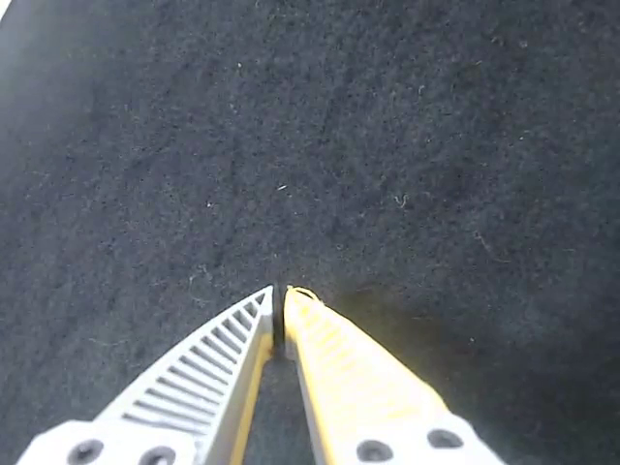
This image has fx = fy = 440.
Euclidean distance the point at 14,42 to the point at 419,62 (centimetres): 16.6
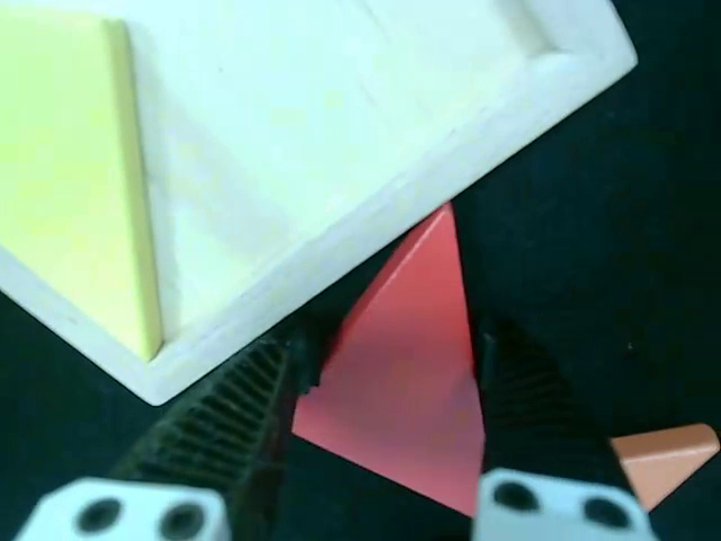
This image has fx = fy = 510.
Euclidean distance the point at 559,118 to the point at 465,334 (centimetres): 4.8
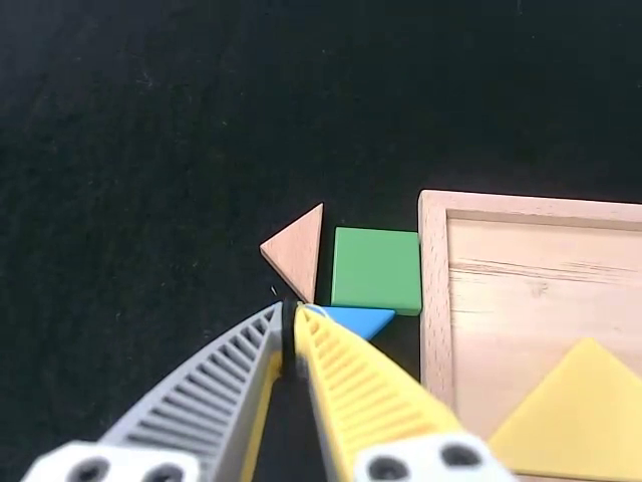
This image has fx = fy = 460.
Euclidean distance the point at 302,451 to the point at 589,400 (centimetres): 10.3
